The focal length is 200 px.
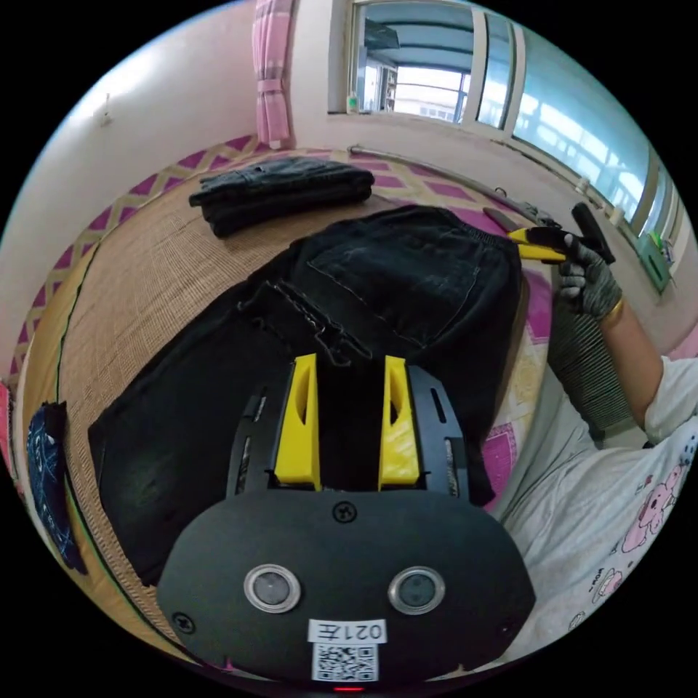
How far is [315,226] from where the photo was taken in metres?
0.352

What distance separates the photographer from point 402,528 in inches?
1.65

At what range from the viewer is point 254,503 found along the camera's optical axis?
46 millimetres

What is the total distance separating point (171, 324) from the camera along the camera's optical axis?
0.773 ft

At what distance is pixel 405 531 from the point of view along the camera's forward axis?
4.1 centimetres

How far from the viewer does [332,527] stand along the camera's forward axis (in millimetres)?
43

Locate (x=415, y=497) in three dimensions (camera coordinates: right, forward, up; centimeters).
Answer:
(1.8, 4.9, -4.1)

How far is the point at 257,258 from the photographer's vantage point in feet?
0.990

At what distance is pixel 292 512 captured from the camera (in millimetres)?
45

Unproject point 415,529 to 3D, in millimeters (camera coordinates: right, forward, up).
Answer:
(17, 41, -46)

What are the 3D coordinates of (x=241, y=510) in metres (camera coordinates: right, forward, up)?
(-0.032, 0.044, -0.045)

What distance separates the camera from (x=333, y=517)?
45 millimetres
